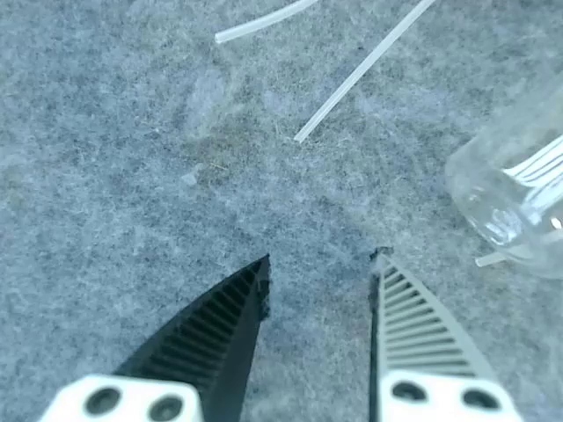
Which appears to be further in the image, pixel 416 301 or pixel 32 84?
pixel 32 84

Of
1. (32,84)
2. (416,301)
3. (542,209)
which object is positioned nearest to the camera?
(416,301)

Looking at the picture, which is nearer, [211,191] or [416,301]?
[416,301]

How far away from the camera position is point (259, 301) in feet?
0.397

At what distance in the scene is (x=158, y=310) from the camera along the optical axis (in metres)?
0.135

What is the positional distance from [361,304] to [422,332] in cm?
3.8

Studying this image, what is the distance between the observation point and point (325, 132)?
131 mm

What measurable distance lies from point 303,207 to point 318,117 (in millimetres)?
30

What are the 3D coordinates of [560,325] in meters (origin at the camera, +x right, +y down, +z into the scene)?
(0.087, 0.036, 0.123)

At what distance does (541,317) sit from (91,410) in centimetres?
12.6

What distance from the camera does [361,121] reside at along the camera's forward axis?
0.427 ft

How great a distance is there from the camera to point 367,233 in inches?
5.10

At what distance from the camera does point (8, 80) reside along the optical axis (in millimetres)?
144

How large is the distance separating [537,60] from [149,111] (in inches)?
5.07

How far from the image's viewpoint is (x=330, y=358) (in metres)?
0.129

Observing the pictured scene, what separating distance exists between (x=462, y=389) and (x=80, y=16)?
16.2 cm

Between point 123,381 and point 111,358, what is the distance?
0.066 meters

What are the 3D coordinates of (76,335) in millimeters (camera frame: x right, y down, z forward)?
(-70, 43, 137)

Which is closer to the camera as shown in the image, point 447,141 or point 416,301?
point 416,301

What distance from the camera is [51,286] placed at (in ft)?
0.455

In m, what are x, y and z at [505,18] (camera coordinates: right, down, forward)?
(0.072, -0.062, 0.128)

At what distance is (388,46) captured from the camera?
131mm

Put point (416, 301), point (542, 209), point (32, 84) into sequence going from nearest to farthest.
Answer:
1. point (416, 301)
2. point (542, 209)
3. point (32, 84)
